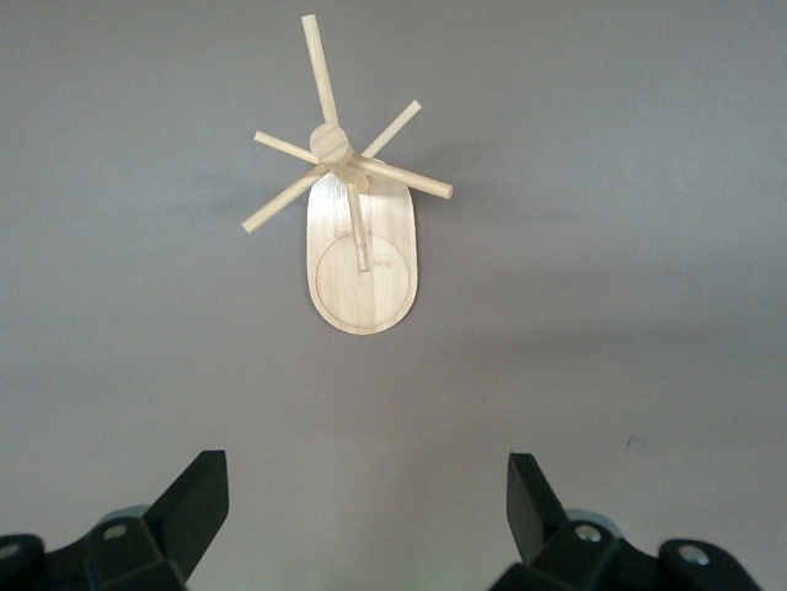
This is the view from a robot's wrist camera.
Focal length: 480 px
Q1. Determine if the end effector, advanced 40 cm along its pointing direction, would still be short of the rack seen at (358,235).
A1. No.

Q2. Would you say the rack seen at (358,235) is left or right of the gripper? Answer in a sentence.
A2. To grasp the rack seen at (358,235), the jaws have to slide left.

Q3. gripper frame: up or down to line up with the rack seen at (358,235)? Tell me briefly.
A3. Move the gripper up.

